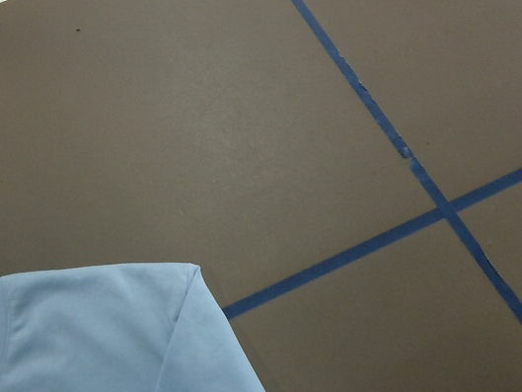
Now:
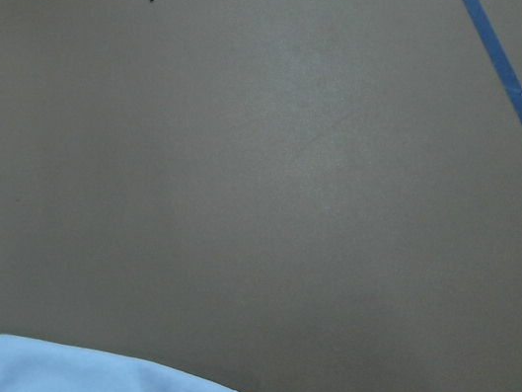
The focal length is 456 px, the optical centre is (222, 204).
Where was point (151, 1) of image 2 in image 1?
[78, 30]
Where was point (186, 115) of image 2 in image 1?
[119, 101]
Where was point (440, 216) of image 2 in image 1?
[302, 130]
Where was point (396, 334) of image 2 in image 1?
[288, 206]
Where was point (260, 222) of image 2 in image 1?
[186, 159]
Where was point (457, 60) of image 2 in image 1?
[295, 35]
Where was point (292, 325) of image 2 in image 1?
[221, 217]
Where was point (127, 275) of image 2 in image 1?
[99, 213]
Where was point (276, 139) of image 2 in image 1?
[187, 105]
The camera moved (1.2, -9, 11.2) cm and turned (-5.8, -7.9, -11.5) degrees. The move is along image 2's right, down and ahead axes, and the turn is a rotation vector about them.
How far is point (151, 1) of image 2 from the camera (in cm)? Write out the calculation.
In image 1: (78, 30)
Lens distortion: small
Without the rotation = (78, 30) rotated by (5.8, 7.9, 11.5) degrees = (182, -39)
Shift in y = -39 - 1 = -40 px
Pixels from centre = -39 - 204 = -243 px
Depth = (focal length × move down - pixels from centre × move ahead) / shift = (456 × (-9) - (-243) × 11.2) / (-40) = (-4104 - (-2721.6)) / (-40) = -1382.4 / (-40) = 34.6 cm
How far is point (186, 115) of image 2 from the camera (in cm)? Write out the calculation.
In image 1: (119, 101)
Lens distortion: small
Without the rotation = (119, 101) rotated by (5.8, 7.9, 11.5) degrees = (208, 41)
Shift in y = 41 - 115 = -74 px
Pixels from centre = 41 - 204 = -163 px
Depth = (focal length × move down - pixels from centre × move ahead) / shift = (456 × (-9) - (-163) × 11.2) / (-74) = (-4104 - (-1825.6)) / (-74) = -2278.4 / (-74) = 30.8 cm
